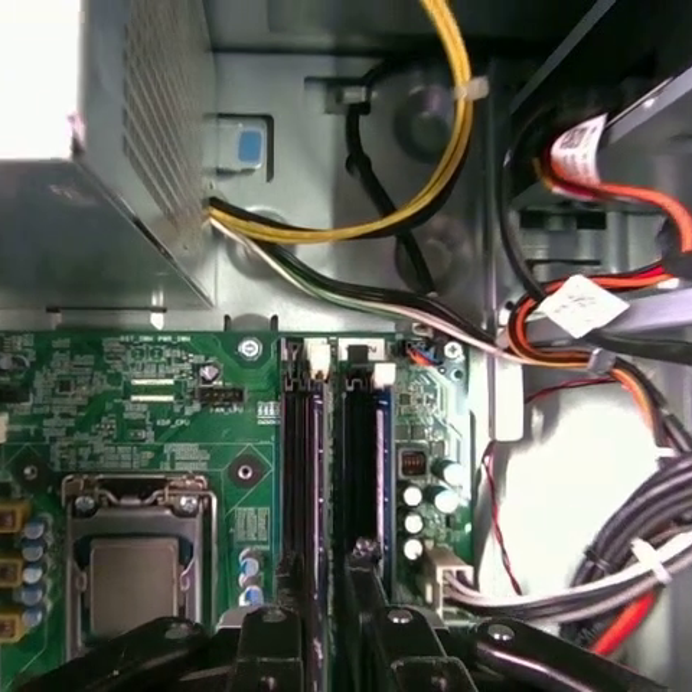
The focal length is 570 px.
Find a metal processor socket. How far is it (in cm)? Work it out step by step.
Pixel: (136, 564)
Endpoints: (66, 567), (216, 562)
Size in the image = sqrt((216 - 66)^2 + (567 - 562)^2) = 150 px
Real size: about 5.1 cm
Distance from the camera = focal length * real size / size in the image = 570 * 5.1 / 150 = 19.4 cm
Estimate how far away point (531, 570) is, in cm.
21.7
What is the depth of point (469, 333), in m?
0.20
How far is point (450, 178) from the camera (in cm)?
15.6
